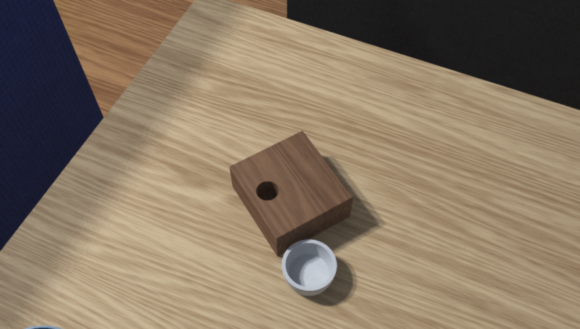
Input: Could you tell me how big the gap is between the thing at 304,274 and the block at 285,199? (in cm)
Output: 0.5 centimetres
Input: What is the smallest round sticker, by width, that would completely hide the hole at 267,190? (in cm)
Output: 2.1 centimetres
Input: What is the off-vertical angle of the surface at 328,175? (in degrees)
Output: 90 deg
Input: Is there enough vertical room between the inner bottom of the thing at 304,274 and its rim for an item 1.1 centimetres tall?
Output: yep
